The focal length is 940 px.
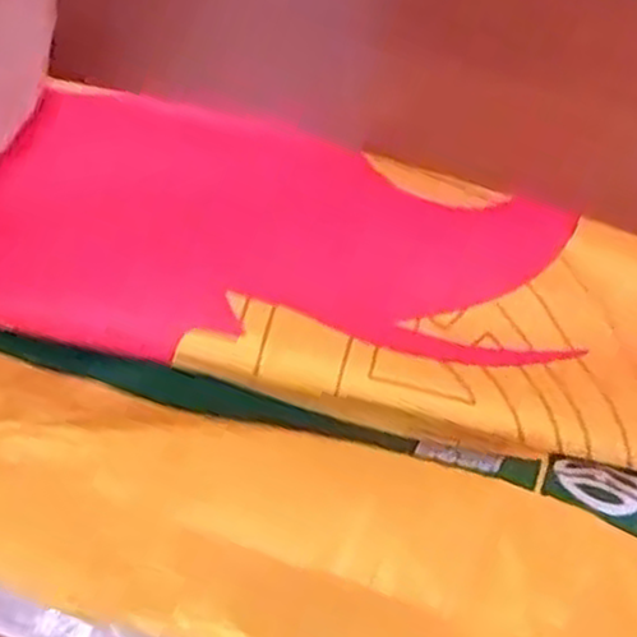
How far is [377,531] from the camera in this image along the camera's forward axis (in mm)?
357

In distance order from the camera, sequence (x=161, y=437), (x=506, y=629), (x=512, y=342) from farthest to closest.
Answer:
(x=512, y=342)
(x=161, y=437)
(x=506, y=629)

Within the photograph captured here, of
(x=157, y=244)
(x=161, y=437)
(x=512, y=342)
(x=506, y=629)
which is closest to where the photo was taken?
(x=506, y=629)

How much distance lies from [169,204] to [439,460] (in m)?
0.182

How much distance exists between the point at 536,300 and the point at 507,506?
0.313ft

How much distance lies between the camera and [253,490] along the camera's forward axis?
359 mm

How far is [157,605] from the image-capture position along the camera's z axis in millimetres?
326

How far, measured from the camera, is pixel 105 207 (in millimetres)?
453

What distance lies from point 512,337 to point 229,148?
0.552 feet

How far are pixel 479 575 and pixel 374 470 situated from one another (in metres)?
0.057

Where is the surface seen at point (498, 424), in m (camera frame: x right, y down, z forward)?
(0.075, 0.045, 0.388)

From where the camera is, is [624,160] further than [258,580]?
Yes

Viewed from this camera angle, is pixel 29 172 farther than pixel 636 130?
No

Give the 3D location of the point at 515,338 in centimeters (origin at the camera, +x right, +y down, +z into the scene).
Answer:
(8.4, 1.0, 40.5)

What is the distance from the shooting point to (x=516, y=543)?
0.354m

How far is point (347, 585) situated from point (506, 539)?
64 millimetres

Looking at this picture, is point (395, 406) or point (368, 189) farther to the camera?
point (368, 189)

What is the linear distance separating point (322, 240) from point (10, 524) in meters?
0.203

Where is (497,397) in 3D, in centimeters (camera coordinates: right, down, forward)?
(7.4, 3.4, 39.0)

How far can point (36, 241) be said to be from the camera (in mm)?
441

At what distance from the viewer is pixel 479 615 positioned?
0.338 m

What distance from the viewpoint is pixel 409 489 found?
0.367 m

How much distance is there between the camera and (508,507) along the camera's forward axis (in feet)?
1.195
